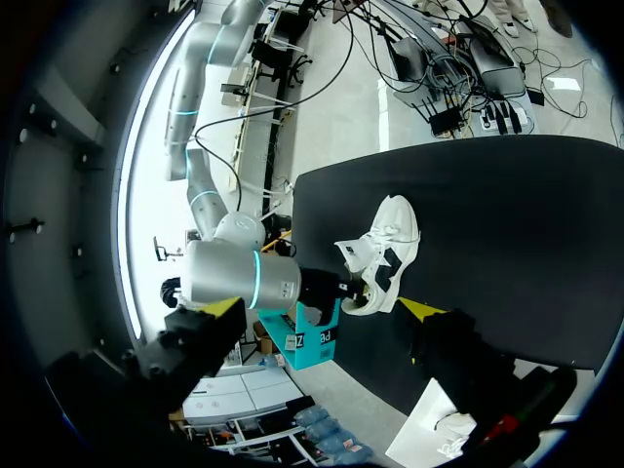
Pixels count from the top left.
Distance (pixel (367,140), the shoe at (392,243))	1.4 m.
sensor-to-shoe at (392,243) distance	0.4 m.
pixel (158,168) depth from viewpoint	2.4 m.
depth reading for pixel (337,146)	1.9 m.
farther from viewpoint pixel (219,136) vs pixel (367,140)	Pixel (219,136).
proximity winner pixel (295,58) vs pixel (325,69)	Pixel (325,69).
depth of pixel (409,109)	1.2 m.
